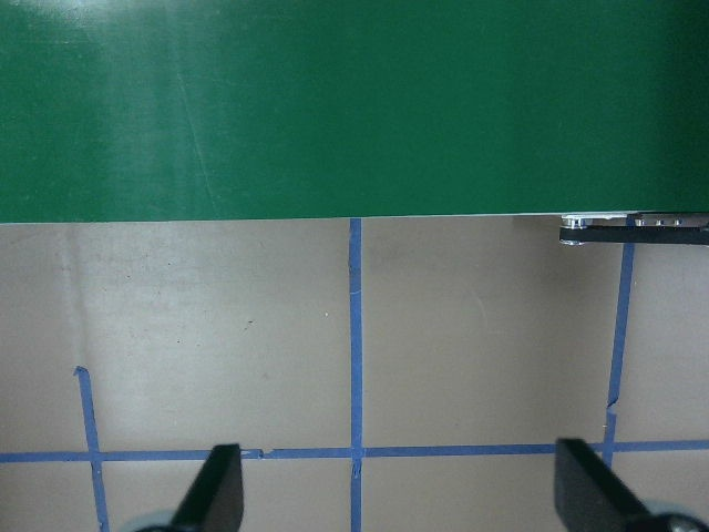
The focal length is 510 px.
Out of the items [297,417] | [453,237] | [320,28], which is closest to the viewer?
[320,28]

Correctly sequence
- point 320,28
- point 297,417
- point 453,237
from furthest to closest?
1. point 297,417
2. point 453,237
3. point 320,28

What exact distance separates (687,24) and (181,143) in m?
0.355

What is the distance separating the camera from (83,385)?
1.527ft

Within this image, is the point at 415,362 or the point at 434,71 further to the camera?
the point at 415,362

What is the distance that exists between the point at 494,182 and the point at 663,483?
0.361 meters

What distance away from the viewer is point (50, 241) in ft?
1.436

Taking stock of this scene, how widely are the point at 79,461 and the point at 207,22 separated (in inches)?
16.11

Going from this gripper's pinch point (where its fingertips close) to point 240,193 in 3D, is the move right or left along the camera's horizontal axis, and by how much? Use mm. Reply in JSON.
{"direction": "left", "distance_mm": 96}

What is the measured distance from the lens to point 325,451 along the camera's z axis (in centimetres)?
48.1

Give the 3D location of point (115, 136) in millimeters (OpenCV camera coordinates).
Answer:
(-170, -87, 354)

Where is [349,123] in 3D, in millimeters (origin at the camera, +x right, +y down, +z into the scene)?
(-8, -96, 354)

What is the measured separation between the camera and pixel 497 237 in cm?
44.3

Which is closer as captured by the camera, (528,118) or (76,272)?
(528,118)

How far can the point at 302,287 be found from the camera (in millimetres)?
450

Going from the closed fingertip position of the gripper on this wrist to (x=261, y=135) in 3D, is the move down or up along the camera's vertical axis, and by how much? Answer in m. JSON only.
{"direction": "up", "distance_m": 0.148}

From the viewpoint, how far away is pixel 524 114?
0.354 metres

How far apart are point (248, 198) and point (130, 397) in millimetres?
239

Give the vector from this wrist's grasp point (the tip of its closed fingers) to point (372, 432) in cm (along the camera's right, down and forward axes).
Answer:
(0.0, 9.9, 31.9)

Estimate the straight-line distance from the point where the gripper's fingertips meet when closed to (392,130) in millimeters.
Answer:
248

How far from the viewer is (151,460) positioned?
0.482 meters

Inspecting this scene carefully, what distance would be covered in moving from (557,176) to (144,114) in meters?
0.291

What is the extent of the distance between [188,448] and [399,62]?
0.385 m

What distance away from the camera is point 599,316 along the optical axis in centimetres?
45.9

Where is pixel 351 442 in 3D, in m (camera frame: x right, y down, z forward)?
(-0.009, 0.169, 0.481)

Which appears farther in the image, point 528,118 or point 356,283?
point 356,283

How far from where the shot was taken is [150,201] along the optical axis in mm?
362
